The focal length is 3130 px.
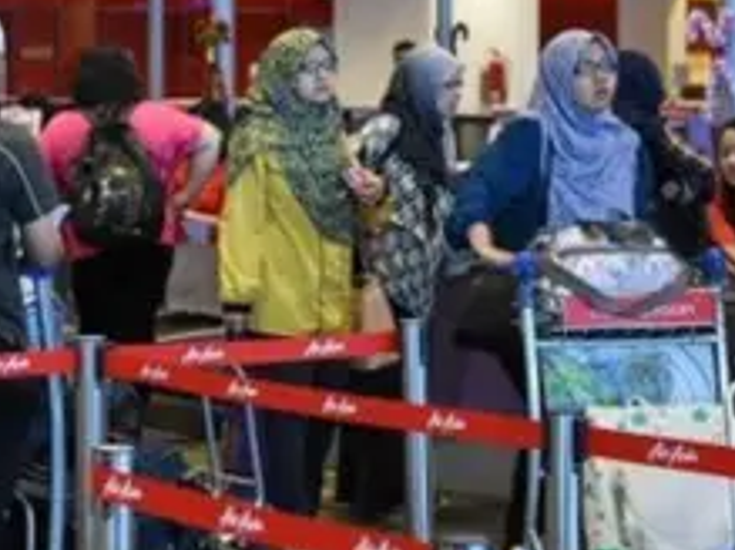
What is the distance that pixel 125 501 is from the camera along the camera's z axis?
478 cm

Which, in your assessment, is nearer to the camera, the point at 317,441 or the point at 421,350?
the point at 421,350

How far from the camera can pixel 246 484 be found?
8.10 m

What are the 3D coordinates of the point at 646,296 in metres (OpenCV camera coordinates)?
(0.62, 0.05, 7.09)

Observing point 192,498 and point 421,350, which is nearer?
point 192,498

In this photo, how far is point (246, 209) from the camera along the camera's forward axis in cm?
800

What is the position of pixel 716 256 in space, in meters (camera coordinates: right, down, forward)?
(0.86, -0.05, 7.77)

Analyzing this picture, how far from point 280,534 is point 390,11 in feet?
51.9

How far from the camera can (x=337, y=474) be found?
372 inches

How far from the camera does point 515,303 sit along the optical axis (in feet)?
24.0

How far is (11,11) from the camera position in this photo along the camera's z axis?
90.4 feet

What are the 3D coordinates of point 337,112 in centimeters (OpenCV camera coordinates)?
(-8, -42, 805)

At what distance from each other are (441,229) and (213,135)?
5.89 ft

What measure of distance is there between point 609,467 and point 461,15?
13.9 meters

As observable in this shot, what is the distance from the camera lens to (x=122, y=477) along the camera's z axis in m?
4.80

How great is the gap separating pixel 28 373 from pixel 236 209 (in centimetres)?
190

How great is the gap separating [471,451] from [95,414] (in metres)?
3.70

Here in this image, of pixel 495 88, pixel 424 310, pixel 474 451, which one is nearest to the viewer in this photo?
pixel 424 310

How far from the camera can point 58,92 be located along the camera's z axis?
26.8 metres

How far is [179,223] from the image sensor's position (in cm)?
965

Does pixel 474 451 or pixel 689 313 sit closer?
pixel 689 313

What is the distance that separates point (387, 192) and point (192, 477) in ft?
3.06

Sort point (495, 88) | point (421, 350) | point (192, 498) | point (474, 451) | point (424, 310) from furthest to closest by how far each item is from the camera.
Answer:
point (495, 88), point (474, 451), point (424, 310), point (421, 350), point (192, 498)
